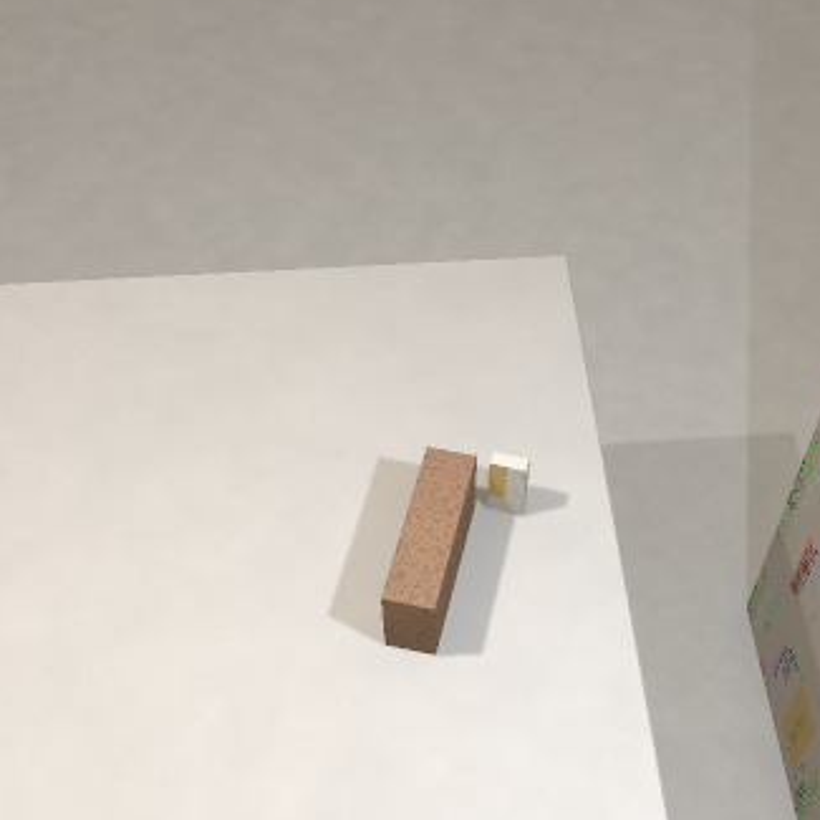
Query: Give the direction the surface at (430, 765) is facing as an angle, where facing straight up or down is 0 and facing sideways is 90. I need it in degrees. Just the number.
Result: 0
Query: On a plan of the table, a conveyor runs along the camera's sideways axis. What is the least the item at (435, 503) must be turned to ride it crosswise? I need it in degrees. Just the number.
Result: 16
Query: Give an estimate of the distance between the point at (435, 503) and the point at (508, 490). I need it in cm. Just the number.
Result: 9
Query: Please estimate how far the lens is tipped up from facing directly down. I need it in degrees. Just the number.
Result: 39
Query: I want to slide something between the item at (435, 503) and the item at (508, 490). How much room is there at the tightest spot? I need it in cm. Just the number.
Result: 1
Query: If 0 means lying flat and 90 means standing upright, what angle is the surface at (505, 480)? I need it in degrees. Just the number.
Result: 89
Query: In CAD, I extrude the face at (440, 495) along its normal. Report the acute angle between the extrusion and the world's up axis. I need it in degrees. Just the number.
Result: 0
